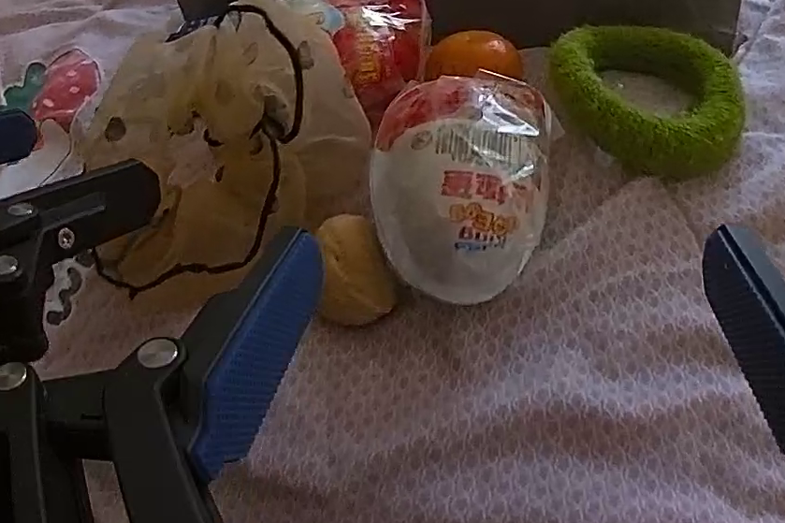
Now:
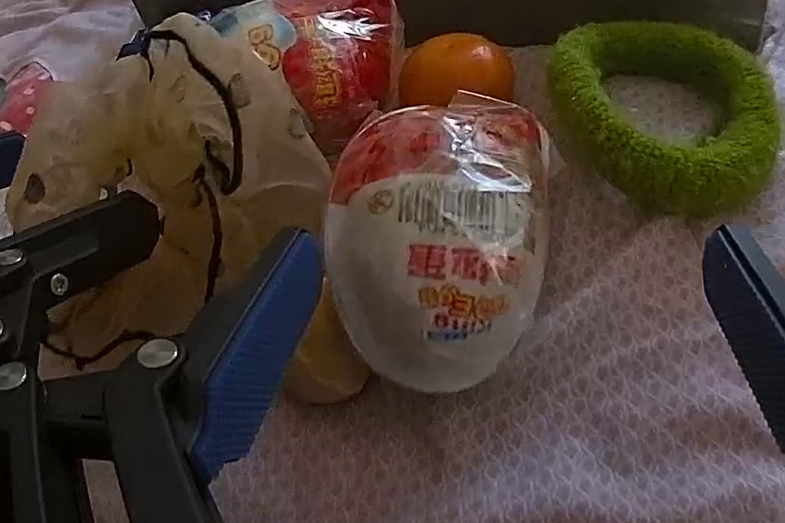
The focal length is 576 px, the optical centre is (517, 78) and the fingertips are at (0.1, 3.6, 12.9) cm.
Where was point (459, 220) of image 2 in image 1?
[483, 153]
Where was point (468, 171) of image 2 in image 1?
[490, 118]
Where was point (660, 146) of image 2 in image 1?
[641, 114]
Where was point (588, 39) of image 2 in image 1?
[584, 37]
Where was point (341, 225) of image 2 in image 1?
[384, 165]
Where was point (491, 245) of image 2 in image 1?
[508, 174]
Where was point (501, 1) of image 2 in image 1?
[510, 10]
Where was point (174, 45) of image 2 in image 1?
[249, 17]
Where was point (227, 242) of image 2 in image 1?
[282, 183]
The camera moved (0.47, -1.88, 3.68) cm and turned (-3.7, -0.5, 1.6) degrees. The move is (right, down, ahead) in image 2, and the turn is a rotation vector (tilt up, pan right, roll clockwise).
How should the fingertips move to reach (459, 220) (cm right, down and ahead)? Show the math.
Match in image 1: (483, 153)
Lens distortion: small
With the camera's turn undone = (483, 153) rotated by (3.7, 0.5, -1.6) degrees = (490, 116)
Parallax in y = 116 - 220 = -104 px
Pixels from centre = 116 - 78 = 38 px
Depth = (focal length × move down - pixels from centre × move ahead) / parallax = (576 × (-1.88) - 38 × 3.68) / (-104) = (-1082.88 - 139.84) / (-104) = -1222.72 / (-104) = 11.8 cm
Right of the camera = (x - centre x) × depth / focal length = (459 - 517) × 11.8 / 576 = -1.2 cm
Down from the camera = (y - centre y) × depth / focal length = (220 - 78) × 11.8 / 576 = 2.9 cm
From the fingertips = (right, down, depth) - fingertips = (-1.2, 2.9, 11.8) - (0.1, 3.6, 12.9) = (-1.3, -0.7, -1.1) cm
Would the fingertips close on that exact spot? yes
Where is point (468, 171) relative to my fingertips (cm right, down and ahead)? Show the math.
Match in image 1: (490, 118)
Lens distortion: small
With the camera's turn undone = (490, 118) rotated by (3.7, 0.5, -1.6) degrees = (496, 81)
Parallax in y = 81 - 171 = -90 px
Pixels from centre = 81 - 78 = 3 px
Depth = (focal length × move down - pixels from centre × move ahead) / parallax = (576 × (-1.88) - 3 × 3.68) / (-90) = (-1082.88 - 11.04) / (-90) = -1093.92 / (-90) = 12.2 cm
Right of the camera = (x - centre x) × depth / focal length = (468 - 517) × 12.2 / 576 = -1.0 cm
Down from the camera = (y - centre y) × depth / focal length = (171 - 78) × 12.2 / 576 = 2.0 cm
From the fingertips = (right, down, depth) - fingertips = (-1.0, 2.0, 12.2) - (0.1, 3.6, 12.9) = (-1.1, -1.6, -0.7) cm
Would the fingertips close on that exact spot? no
